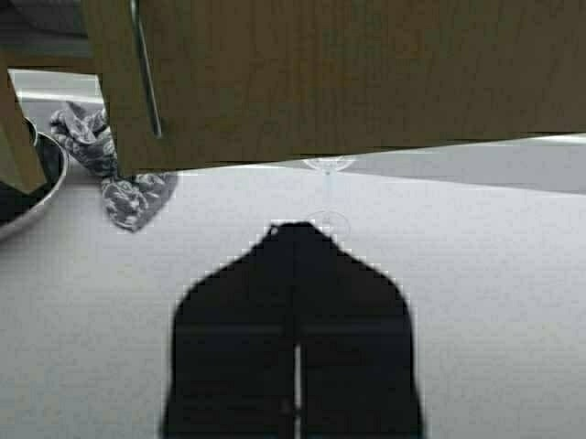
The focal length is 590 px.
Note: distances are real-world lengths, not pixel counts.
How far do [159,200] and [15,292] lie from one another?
0.23 m

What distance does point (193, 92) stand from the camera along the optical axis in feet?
1.35

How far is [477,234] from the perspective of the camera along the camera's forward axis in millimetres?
849

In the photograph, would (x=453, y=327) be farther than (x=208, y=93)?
Yes

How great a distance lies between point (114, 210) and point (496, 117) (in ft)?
1.95

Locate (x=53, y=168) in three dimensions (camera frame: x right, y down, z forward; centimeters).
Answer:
(-37.3, -5.2, 82.7)

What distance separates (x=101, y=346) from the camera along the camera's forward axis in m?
0.68

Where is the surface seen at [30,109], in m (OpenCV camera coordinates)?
(-0.448, -0.151, 0.914)

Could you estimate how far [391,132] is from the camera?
18.28 inches

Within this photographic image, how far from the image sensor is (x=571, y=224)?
873mm

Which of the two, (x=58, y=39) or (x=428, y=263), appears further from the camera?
(x=428, y=263)

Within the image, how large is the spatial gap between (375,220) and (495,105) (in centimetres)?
42.3

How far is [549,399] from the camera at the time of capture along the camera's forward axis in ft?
2.13

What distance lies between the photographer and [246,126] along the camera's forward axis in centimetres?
43.7

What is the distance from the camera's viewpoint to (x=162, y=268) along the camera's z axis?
30.67 inches

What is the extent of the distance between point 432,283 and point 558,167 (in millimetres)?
273

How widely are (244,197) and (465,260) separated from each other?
339 mm

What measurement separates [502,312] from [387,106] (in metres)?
0.40

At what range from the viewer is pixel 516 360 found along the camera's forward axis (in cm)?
68.7

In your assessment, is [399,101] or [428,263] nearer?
[399,101]

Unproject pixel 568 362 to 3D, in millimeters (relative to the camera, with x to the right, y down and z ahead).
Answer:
(295, 185, 687)
